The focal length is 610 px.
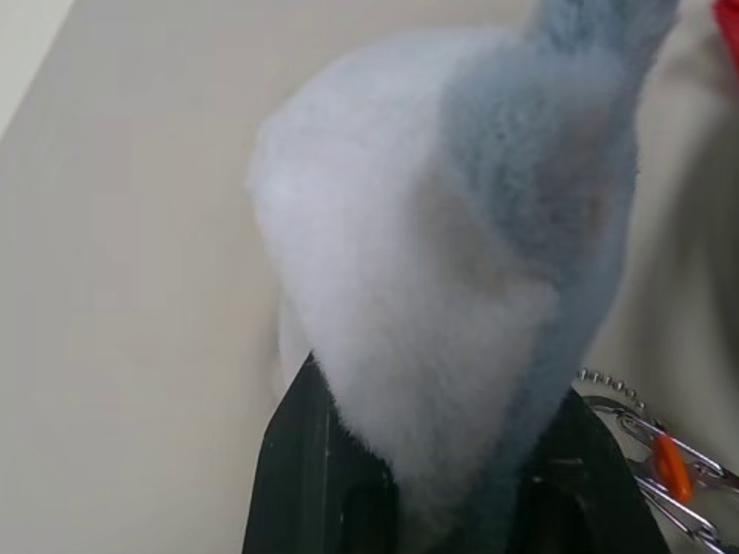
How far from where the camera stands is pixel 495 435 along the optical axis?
62mm

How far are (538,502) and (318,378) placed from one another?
0.089 ft

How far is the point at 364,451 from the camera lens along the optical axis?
6.2 cm

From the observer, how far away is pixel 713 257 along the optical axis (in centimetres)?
14.1

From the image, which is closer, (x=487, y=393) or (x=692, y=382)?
(x=487, y=393)

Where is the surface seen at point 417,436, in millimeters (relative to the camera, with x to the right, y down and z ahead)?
(5, 16, 62)

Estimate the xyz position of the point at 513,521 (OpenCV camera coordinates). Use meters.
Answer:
(0.015, 0.026, 0.065)

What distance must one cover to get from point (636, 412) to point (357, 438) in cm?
9.1

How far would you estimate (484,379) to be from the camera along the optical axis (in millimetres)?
60

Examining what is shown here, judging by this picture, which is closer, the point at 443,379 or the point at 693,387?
the point at 443,379

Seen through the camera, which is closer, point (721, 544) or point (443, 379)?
point (443, 379)

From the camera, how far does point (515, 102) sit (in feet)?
0.200

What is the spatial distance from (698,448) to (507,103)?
0.337ft

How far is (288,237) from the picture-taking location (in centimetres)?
7.3

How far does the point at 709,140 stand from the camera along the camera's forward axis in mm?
146

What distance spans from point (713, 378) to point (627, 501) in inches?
3.37

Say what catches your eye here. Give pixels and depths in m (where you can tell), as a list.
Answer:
- grey-white fluffy charm (470, 250)
- small carabiner (678, 471): 0.123 m

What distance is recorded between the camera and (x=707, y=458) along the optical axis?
0.416 ft
